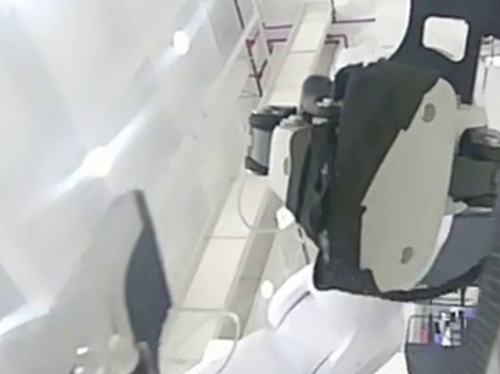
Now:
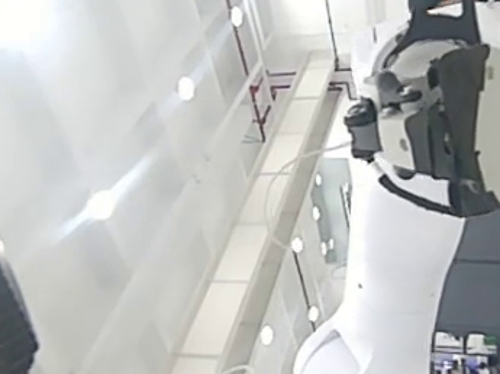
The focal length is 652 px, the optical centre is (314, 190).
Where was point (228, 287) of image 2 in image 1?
[228, 243]
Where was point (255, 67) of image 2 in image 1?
[251, 20]
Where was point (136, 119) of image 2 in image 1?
[132, 75]
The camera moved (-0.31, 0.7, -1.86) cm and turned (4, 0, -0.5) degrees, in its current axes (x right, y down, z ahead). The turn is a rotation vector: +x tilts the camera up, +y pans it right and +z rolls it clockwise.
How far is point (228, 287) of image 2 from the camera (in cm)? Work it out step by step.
In image 1: (228, 243)
Lens distortion: small
With the camera's turn undone = (228, 243) rotated by (-4, 0, 0.5) degrees = (227, 288)
Parallax in x = 227 − 228 = -1 px, too small to triangulate
Estimated depth ≈ 575.2 cm
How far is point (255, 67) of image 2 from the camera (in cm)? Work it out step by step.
In image 1: (251, 20)
Lens distortion: small
With the camera's turn undone = (251, 20) rotated by (-4, 0, 0.5) degrees = (253, 67)
Parallax in x = 253 − 255 = -2 px, too small to triangulate
Estimated depth ≈ 657.1 cm
